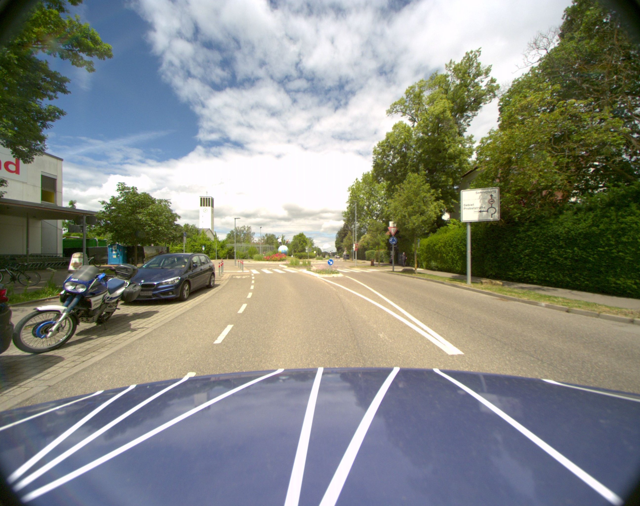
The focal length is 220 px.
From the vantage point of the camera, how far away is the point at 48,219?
19193 millimetres

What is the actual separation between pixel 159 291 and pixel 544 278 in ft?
51.5

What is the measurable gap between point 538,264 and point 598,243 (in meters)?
2.54

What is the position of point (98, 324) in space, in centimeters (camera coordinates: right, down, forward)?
(-451, 140, 456)

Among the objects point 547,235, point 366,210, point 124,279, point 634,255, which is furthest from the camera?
point 366,210

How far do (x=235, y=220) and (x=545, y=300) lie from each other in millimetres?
23450

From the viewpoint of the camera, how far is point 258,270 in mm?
21108

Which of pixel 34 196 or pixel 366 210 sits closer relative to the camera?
pixel 34 196

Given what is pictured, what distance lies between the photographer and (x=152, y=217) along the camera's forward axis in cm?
1791

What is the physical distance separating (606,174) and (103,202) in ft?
101

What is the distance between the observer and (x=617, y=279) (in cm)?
789

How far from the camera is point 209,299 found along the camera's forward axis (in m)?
8.19

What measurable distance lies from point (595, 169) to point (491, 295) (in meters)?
10.2

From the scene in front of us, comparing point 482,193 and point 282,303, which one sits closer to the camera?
point 282,303

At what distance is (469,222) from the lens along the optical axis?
1052 cm

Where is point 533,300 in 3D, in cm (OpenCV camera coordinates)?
(708, 150, 750)

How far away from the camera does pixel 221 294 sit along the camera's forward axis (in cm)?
920

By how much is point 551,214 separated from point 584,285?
3.76 m

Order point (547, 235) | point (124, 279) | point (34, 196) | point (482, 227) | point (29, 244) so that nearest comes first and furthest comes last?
point (124, 279)
point (547, 235)
point (482, 227)
point (29, 244)
point (34, 196)

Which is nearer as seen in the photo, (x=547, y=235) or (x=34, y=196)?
(x=547, y=235)

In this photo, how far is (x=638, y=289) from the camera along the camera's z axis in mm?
7378

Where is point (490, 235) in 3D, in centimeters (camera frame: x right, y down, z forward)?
(1034, -124, 1373)

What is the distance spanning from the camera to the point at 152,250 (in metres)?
24.4
